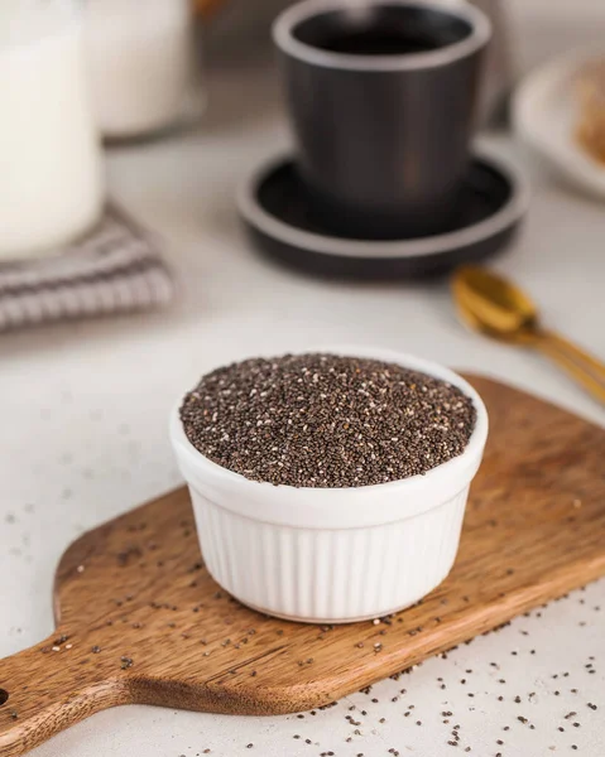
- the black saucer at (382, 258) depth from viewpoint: 67 cm.
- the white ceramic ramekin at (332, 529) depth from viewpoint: 49 cm.
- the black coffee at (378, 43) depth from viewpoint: 69 cm.
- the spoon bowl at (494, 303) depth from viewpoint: 66 cm.
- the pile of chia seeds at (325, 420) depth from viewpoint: 50 cm.
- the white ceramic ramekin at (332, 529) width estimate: 8 cm.
